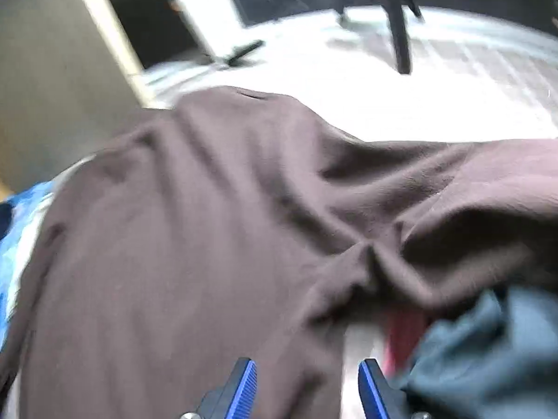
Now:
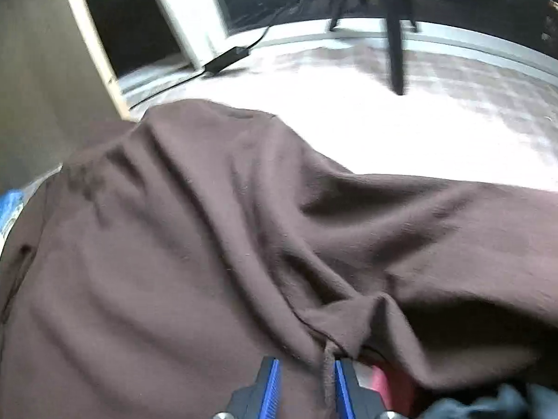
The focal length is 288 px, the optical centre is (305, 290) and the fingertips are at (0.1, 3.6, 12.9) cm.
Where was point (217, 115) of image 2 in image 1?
[241, 98]
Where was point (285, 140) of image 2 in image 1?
[302, 115]
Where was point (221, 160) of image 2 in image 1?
[244, 136]
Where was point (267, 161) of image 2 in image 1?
[287, 134]
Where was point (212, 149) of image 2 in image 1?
[237, 127]
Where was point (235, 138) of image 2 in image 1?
[258, 116]
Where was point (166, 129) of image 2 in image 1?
[194, 112]
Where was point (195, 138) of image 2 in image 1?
[221, 119]
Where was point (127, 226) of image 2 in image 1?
[152, 203]
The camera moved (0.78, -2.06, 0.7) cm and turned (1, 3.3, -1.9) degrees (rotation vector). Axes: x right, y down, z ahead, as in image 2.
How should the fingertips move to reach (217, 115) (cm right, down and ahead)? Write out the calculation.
Match in image 1: (241, 98)
Lens distortion: too large to triangulate
Depth by eye ≈ 18.7 cm
Right of the camera ≈ -6.9 cm
Down from the camera ≈ -13.6 cm
Offset = (right, down, depth) − fingertips = (-6.9, -13.6, 18.7) − (0.1, 3.6, 12.9) = (-7.0, -17.2, 5.8) cm
Between the fingers? no
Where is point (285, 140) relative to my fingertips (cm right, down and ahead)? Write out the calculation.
Match in image 1: (302, 115)
Lens distortion: too large to triangulate
Depth by eye ≈ 17.1 cm
Right of the camera ≈ -1.3 cm
Down from the camera ≈ -9.9 cm
Offset = (right, down, depth) − fingertips = (-1.3, -9.9, 17.1) − (0.1, 3.6, 12.9) = (-1.4, -13.5, 4.2) cm
Between the fingers? no
